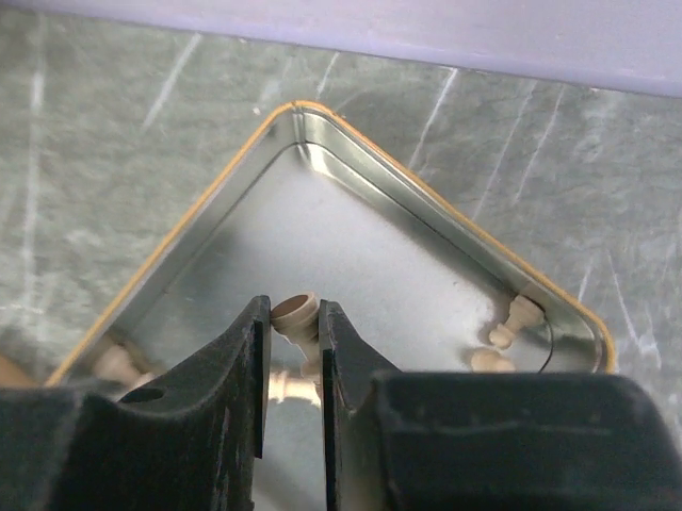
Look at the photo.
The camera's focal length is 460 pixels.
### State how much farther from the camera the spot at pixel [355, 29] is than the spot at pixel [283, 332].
13.3 centimetres.

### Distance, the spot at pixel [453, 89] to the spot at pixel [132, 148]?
18.6 centimetres.

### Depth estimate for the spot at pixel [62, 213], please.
24.8 centimetres.

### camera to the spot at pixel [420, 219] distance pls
25.3 centimetres.

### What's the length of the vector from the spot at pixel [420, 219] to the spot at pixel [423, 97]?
7.2 centimetres.

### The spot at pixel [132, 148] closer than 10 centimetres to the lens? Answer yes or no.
No.

